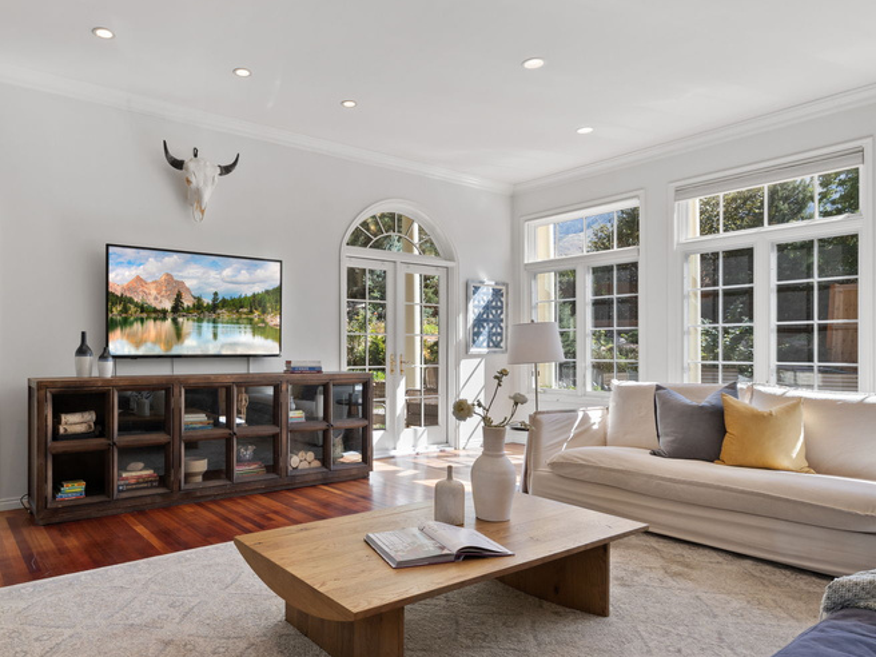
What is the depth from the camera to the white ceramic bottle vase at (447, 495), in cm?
226.4
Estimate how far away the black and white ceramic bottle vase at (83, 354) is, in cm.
386.1
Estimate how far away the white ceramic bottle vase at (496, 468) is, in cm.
234.8
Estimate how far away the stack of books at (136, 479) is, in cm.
394.7
